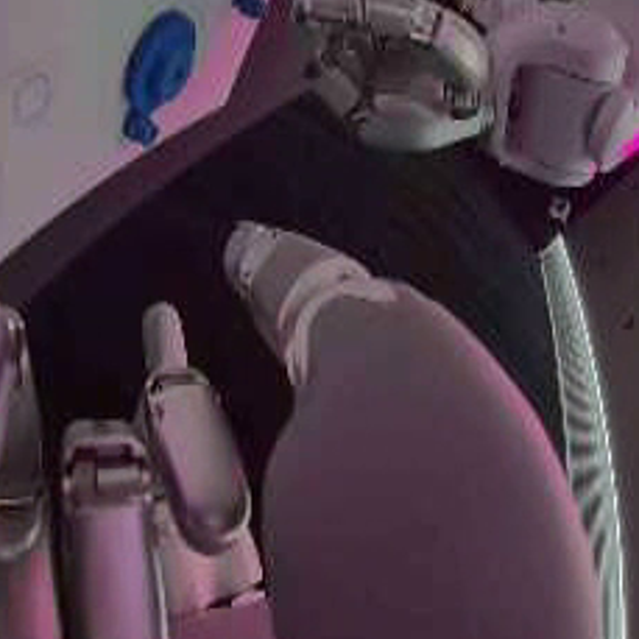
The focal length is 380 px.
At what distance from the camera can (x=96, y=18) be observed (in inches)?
6.09

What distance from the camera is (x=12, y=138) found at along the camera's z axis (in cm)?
14.6

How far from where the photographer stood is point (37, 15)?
119mm

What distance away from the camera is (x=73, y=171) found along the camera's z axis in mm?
214

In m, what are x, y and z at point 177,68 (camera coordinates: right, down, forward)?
(-0.090, -0.139, 0.226)

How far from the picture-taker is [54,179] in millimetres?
199

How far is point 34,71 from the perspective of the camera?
5.40 inches

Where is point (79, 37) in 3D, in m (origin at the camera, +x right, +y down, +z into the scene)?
(-0.117, -0.122, 0.152)

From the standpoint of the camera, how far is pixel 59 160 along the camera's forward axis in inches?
7.63

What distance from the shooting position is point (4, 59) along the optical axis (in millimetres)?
115

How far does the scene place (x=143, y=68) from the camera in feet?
0.668
